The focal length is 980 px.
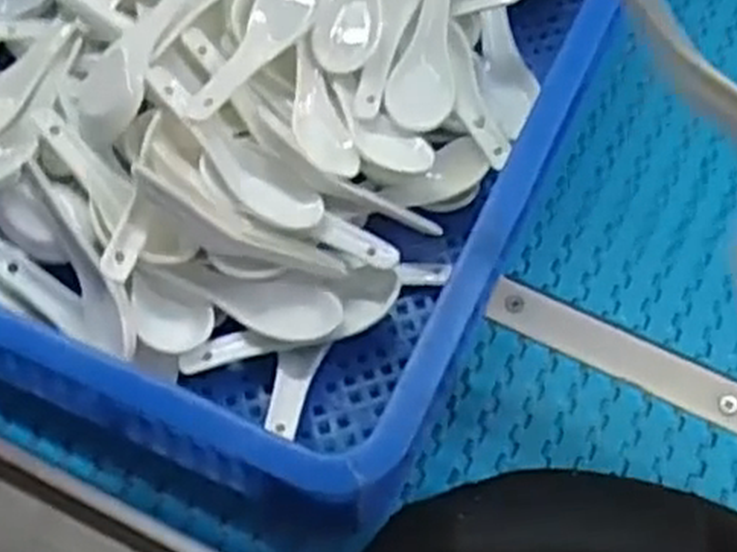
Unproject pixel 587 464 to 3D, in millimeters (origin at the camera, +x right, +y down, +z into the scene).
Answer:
(120, 104, 534)

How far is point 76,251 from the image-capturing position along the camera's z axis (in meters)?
0.540

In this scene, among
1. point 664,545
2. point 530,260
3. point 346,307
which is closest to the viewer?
point 664,545

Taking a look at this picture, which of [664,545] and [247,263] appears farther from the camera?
[247,263]

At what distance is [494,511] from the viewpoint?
0.473 m

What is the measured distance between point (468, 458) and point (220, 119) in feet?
0.794

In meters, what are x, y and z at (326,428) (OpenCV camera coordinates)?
(-0.023, 0.083, 0.537)

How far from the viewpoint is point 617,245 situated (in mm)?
596

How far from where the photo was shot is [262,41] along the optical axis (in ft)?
1.894

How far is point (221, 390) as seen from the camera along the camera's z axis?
1.784 feet

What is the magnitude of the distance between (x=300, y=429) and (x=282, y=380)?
30mm

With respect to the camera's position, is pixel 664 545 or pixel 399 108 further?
pixel 399 108

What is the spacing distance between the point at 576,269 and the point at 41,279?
0.308 metres

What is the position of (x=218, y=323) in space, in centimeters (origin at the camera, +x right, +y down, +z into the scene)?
(-8.2, 2.6, 54.1)

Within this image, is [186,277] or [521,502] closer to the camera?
[521,502]

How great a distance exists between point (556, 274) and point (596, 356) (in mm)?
56

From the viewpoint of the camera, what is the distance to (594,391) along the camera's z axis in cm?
55.2

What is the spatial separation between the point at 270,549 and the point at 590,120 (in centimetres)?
33.5

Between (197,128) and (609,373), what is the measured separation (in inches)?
10.73

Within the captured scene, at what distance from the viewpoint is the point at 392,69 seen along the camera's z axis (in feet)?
1.927

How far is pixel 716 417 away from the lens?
550 millimetres

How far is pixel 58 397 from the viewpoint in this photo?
55.0 cm

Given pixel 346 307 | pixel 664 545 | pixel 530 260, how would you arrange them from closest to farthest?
pixel 664 545, pixel 346 307, pixel 530 260
